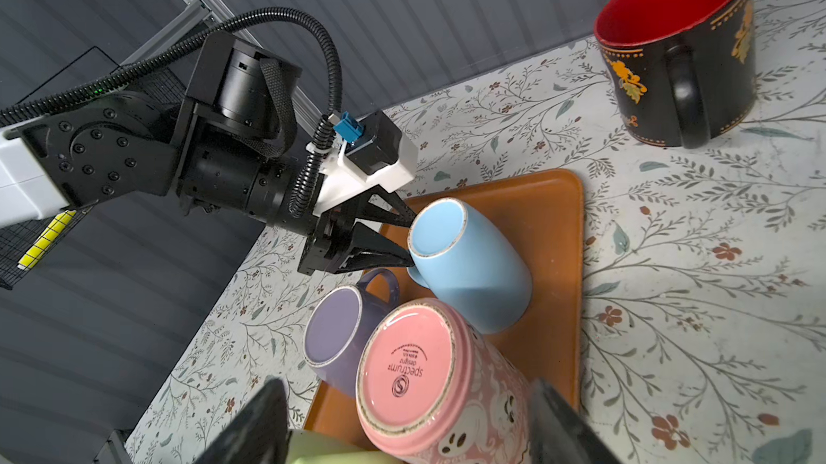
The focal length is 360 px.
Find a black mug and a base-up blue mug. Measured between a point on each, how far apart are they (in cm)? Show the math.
Black mug: pixel (727, 77), depth ~ 27.8 cm
Base-up blue mug: pixel (472, 270), depth ~ 27.7 cm
Gap in the image plane ~ 24.5 cm
Depth gap = 27.8 - 27.7 = 0.1 cm
Distance = sqrt(gap in the image plane**2 + depth gap**2) = sqrt(24.5**2 + 0.1**2) = 24.5 cm
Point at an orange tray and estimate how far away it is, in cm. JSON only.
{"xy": [551, 214], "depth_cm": 36.2}
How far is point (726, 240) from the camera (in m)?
0.262
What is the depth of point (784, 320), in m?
0.218
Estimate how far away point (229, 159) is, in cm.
28.0
